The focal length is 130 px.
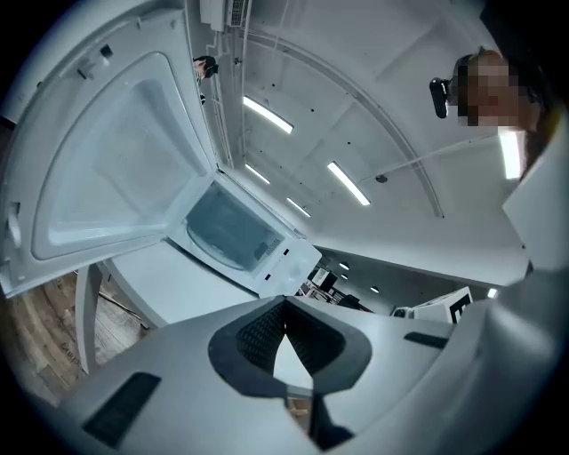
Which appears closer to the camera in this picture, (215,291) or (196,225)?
(215,291)

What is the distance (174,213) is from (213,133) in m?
4.87

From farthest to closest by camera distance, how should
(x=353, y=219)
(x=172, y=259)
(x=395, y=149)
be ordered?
(x=353, y=219), (x=395, y=149), (x=172, y=259)

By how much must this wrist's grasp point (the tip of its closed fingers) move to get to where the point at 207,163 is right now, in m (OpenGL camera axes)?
(-0.173, 0.194, -0.135)

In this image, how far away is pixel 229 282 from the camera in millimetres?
399

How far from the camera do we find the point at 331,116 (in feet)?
7.44

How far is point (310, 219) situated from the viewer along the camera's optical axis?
5.90 m

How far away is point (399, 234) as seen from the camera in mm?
2901

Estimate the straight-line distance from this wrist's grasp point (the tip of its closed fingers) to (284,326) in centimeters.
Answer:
3.1

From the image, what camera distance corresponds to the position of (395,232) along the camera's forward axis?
118.76 inches

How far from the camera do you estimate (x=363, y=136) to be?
87.62 inches

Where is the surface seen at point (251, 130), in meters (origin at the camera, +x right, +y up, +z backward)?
(-1.145, 3.327, -3.832)

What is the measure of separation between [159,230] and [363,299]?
5990mm

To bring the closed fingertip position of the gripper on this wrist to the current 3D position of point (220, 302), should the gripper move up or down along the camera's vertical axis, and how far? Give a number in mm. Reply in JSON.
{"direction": "down", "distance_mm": 118}

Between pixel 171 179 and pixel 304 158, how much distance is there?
4.30 meters

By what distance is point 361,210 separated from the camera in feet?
12.48

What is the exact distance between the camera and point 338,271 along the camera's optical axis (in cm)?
524.0

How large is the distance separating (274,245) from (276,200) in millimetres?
6000

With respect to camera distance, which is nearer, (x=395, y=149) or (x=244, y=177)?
(x=395, y=149)

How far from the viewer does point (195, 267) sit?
1.077ft

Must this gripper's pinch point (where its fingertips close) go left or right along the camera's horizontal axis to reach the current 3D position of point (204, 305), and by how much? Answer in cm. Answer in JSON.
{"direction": "left", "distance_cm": 16.9}

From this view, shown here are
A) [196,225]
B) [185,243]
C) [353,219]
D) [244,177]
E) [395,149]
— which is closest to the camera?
[185,243]

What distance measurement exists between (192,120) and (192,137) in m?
0.03

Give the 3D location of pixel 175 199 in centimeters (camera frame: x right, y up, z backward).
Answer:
(-24.0, 6.5, -24.2)

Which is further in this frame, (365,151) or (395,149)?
(365,151)

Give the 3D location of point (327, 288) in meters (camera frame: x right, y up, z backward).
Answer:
(0.946, -1.329, -2.798)

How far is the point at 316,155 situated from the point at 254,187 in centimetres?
333.3
